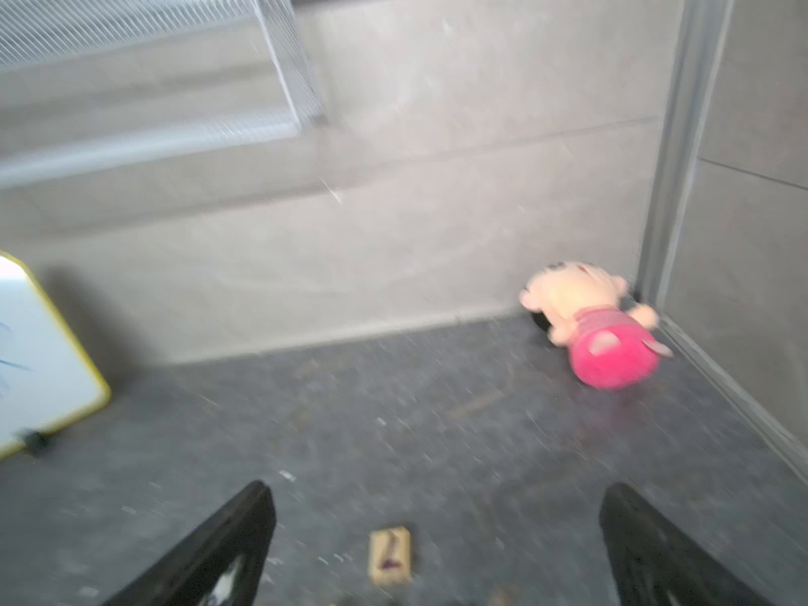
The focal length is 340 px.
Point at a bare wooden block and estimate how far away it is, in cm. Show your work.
Pixel: (391, 539)
Edges: (369, 557), (410, 556)
Size in pixels = √((410 - 369)² + (557 - 556)²) = 41 px
Physical size ≈ 3.3 cm
Depth = focal length × physical size / size in pixels = 340 × 3.3 / 41 = 27.4 cm
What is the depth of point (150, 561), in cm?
30.7
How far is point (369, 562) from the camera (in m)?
0.283
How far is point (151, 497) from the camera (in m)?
0.359
